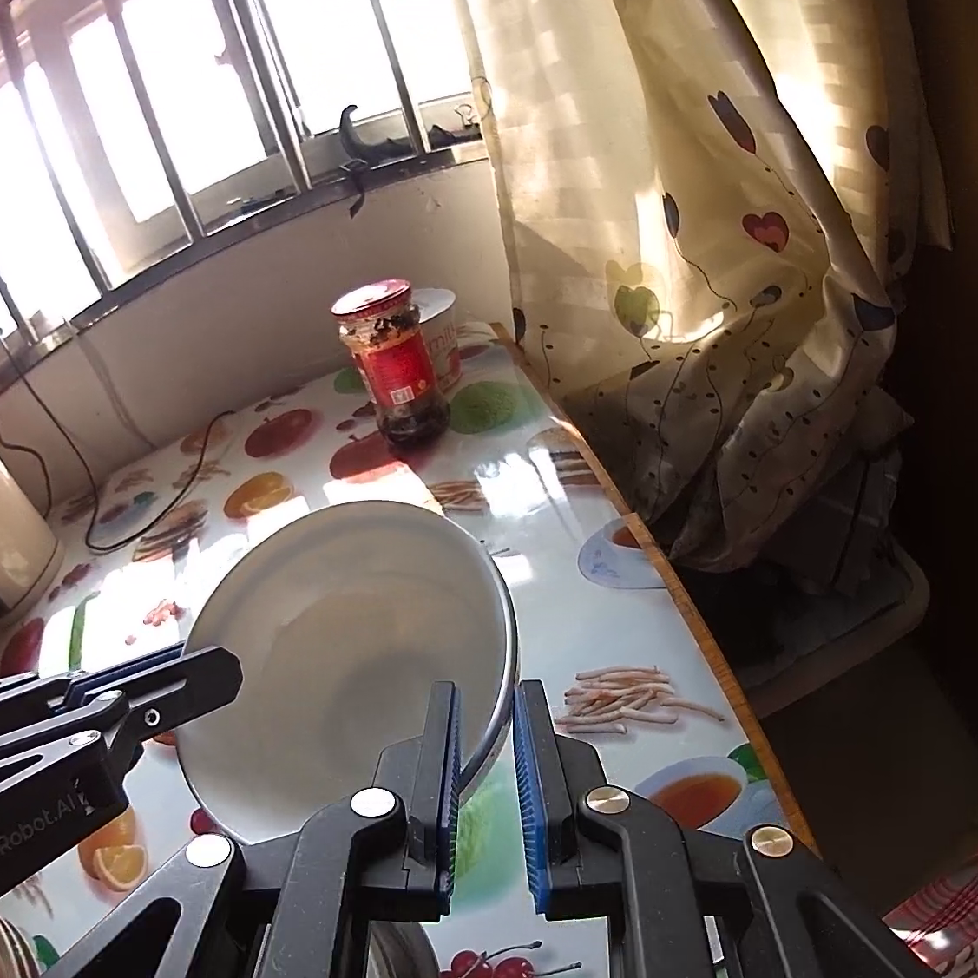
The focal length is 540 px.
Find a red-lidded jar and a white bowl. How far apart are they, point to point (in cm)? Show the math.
Red-lidded jar: at (380, 319), depth ≈ 37.3 cm
White bowl: at (365, 601), depth ≈ 17.9 cm
Gap across the image ≈ 20.0 cm
Depth gap = 37.3 − 17.9 = 19.4 cm
Straight-line distance = √(gap across the image² + depth gap²) = √(20.0² + 19.4²) = 27.9 cm
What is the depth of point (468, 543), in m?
0.15
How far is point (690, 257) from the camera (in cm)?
42.7
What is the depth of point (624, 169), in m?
0.35
